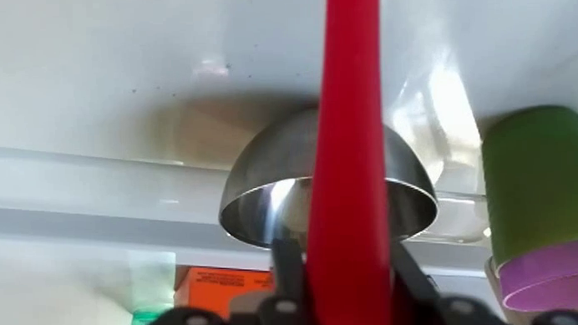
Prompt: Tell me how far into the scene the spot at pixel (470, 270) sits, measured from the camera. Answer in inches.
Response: 24.9in.

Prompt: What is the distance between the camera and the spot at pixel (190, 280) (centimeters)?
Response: 58.6cm.

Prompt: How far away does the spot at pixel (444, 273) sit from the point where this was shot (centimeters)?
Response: 62.7cm.

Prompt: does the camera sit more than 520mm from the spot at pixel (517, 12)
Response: Nope.

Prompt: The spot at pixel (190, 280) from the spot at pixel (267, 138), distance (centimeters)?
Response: 30.4cm.

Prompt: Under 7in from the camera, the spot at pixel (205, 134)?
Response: Nope.

